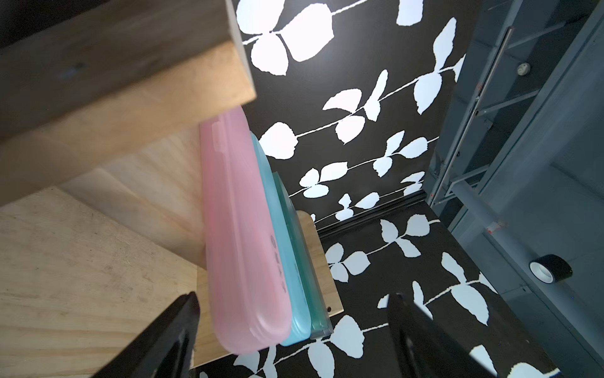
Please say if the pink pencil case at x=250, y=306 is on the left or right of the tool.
Left, no doubt.
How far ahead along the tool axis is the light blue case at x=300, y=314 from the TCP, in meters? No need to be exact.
Looks like 0.05 m.
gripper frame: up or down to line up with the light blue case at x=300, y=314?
It's down.
